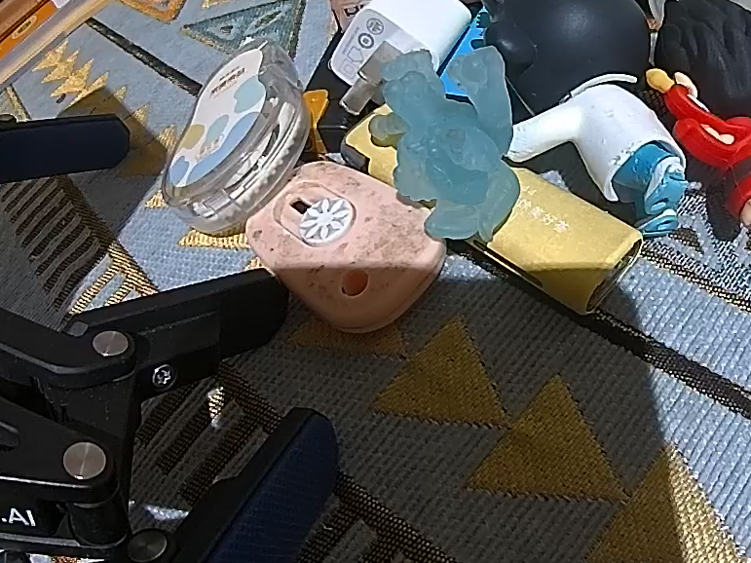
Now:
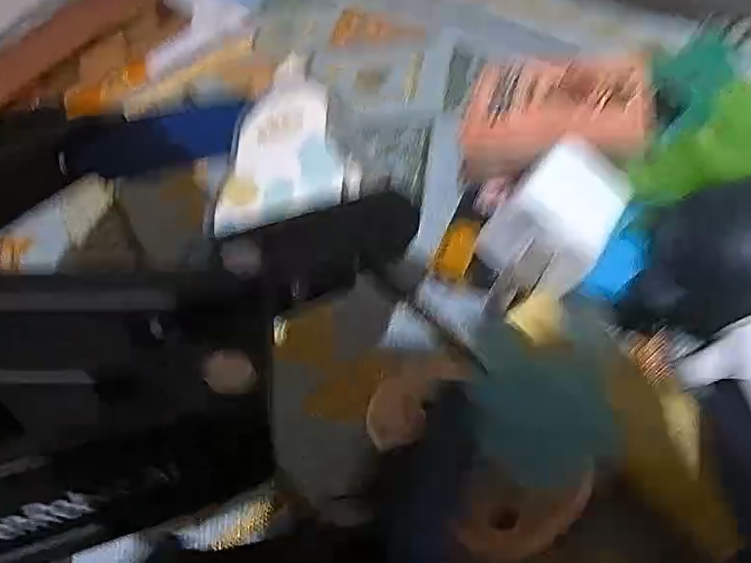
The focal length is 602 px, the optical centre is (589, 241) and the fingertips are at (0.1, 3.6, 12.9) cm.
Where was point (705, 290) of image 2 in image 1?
[530, 65]
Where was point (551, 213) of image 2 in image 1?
[391, 25]
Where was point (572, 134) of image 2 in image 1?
out of view
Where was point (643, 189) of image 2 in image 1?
[484, 7]
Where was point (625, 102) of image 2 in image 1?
out of view
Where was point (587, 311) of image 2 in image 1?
[430, 104]
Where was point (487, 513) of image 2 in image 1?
[337, 281]
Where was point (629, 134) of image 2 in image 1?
out of view
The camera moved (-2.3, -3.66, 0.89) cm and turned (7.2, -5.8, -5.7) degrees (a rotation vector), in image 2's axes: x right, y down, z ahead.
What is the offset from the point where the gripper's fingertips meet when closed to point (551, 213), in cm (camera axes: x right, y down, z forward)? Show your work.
In image 1: (391, 25)
Lens distortion: too large to triangulate
Depth by eye ≈ 14.8 cm
Right of the camera = (x - centre x) · depth / focal length = (551 - 589) · 14.8 / 602 = -0.9 cm
Down from the camera = (y - centre y) · depth / focal length = (213 - 241) · 14.8 / 602 = -0.7 cm
From the fingertips = (right, down, depth) - fingertips = (-0.9, -0.7, 14.8) - (0.1, 3.6, 12.9) = (-1.0, -4.3, 1.9) cm
Between the fingers? no
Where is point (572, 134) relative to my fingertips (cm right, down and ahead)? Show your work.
In image 1: out of view, so can't triangulate
Depth by eye ≈ 16.8 cm
Right of the camera = (x - centre x) · depth / focal length = (572 - 589) · 16.8 / 602 = -0.5 cm
Down from the camera = (y - centre y) · depth / focal length = (134 - 241) · 16.8 / 602 = -3.0 cm
From the fingertips = (right, down, depth) - fingertips = (-0.5, -3.0, 16.8) - (0.1, 3.6, 12.9) = (-0.6, -6.6, 3.9) cm
Between the fingers? no
